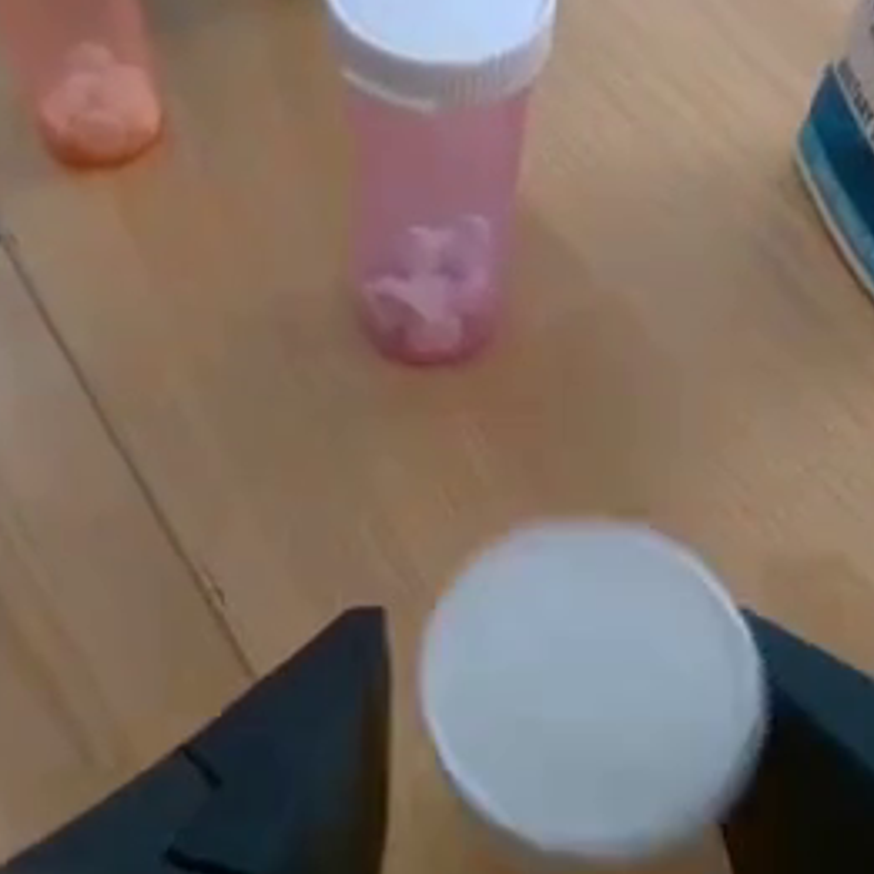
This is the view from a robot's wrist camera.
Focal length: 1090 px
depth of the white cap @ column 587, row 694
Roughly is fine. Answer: 3 inches
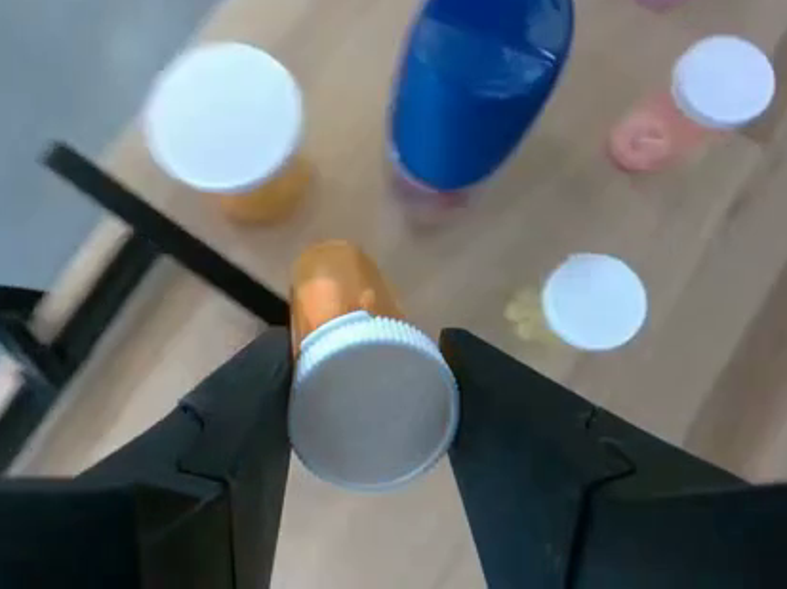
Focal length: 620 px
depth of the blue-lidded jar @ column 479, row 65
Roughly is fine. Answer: 6 inches
